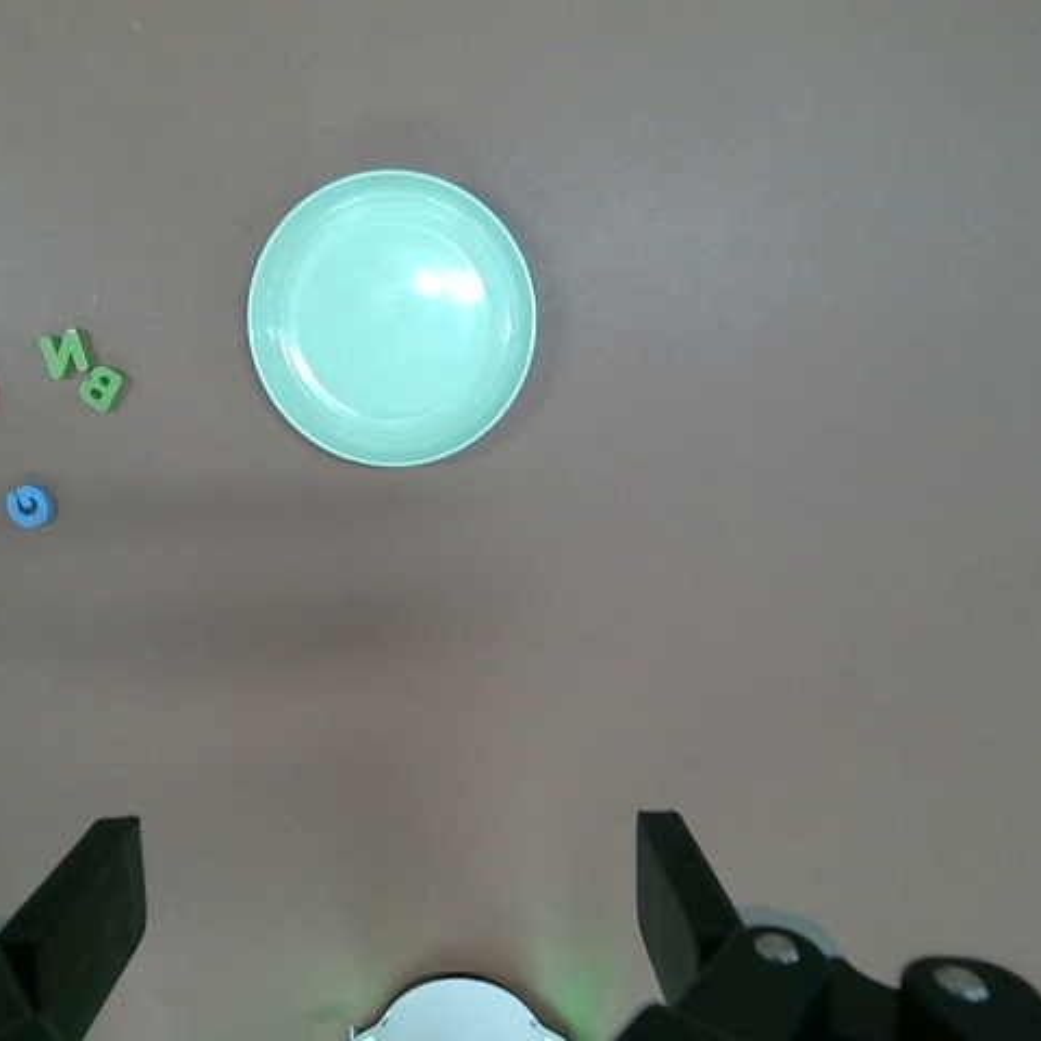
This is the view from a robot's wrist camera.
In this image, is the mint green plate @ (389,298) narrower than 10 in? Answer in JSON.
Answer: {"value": true}
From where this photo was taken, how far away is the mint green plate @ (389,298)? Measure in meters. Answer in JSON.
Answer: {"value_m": 0.590}
